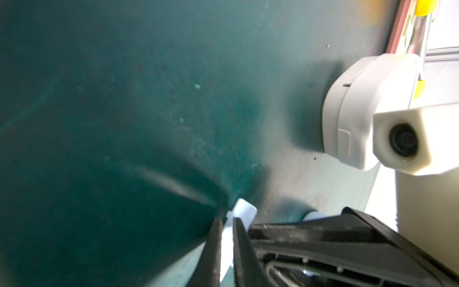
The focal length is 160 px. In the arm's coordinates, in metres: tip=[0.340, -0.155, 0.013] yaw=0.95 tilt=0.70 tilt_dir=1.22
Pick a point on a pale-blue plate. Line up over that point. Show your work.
Pale-blue plate: pixel (244, 210)
Spot straight below the gripper: (227, 230)
Offset right in the picture ~ 0.011 m
Offset up in the picture ~ 0.009 m
Picture right, in the arm's axes = (cos(yaw), sin(yaw)) = (cos(0.95), sin(0.95)) = (0.582, 0.813)
Picture up, in the arm's axes = (-sin(yaw), cos(yaw)) = (-0.813, 0.582)
Move = offset right * picture right + offset up * picture up = 0.011 * (0.582, 0.813) + 0.009 * (-0.813, 0.582) = (-0.001, 0.014) m
Goal = tip + move = (0.340, -0.155) + (-0.001, 0.014) = (0.339, -0.141) m
Length of the move = sqrt((-0.001)**2 + 0.014**2) = 0.014 m
Already lined up (within 0.02 m)? 0.014 < 0.02, so yes
